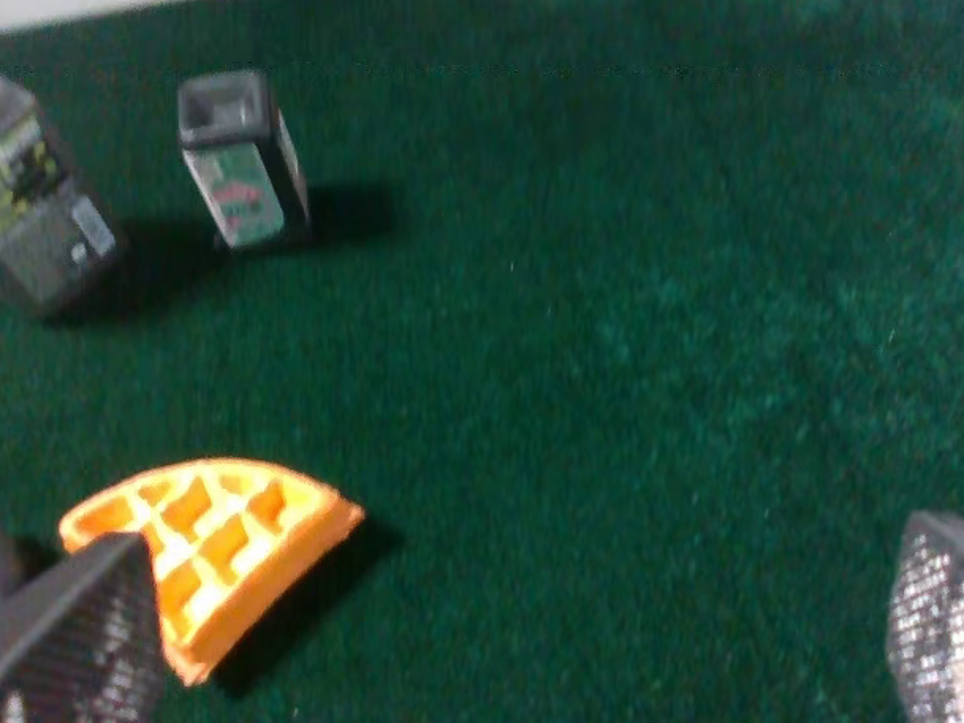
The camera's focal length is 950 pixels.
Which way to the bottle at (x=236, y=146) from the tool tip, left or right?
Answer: left
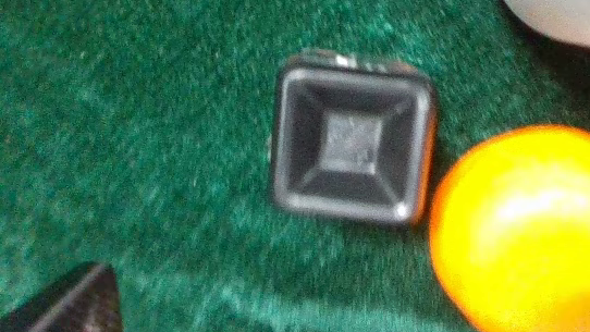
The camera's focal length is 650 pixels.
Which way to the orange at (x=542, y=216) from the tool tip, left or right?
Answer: right
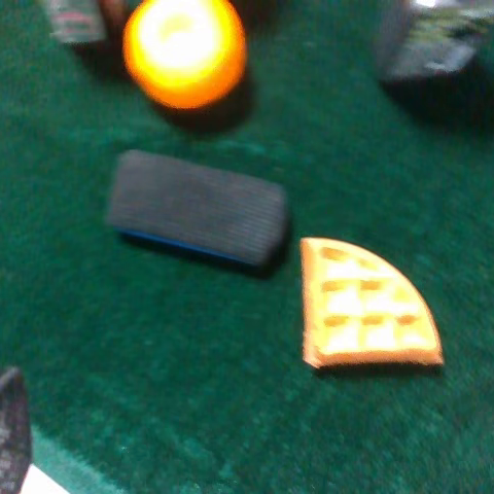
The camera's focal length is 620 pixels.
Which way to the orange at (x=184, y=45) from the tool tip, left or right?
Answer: left
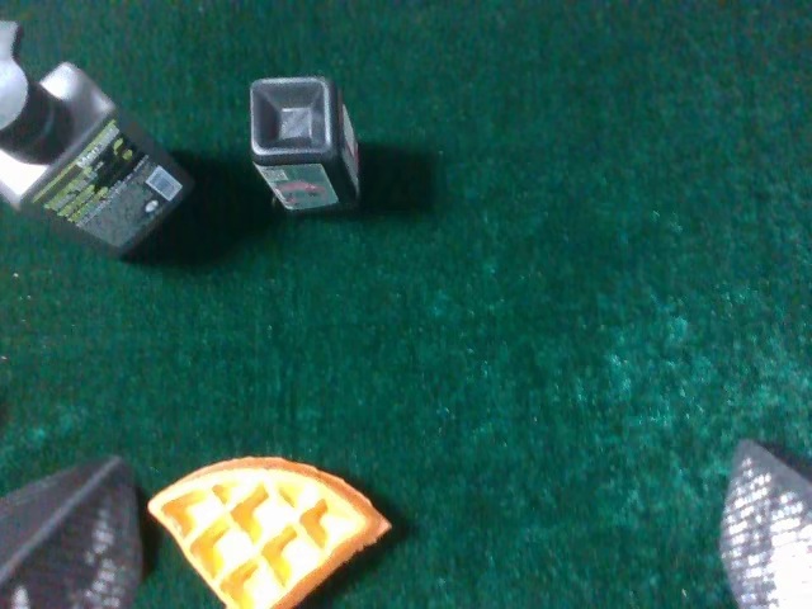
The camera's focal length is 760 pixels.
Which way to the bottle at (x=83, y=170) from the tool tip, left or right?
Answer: left
